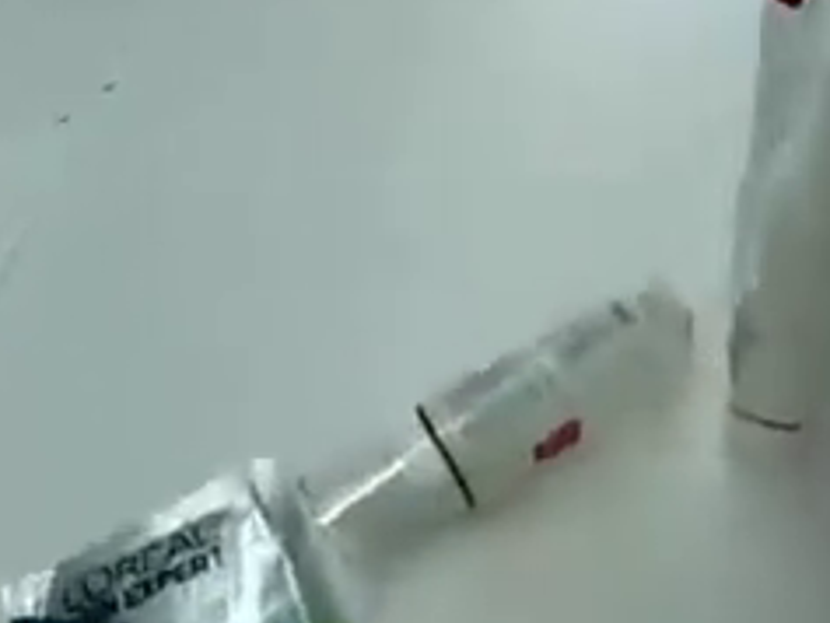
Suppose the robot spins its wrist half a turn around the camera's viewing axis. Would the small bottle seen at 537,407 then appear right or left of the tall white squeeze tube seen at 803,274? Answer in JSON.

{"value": "right"}

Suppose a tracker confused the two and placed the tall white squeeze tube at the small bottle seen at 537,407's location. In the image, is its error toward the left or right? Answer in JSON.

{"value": "left"}

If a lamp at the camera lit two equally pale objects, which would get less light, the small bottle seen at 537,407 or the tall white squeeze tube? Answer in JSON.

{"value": "the small bottle"}

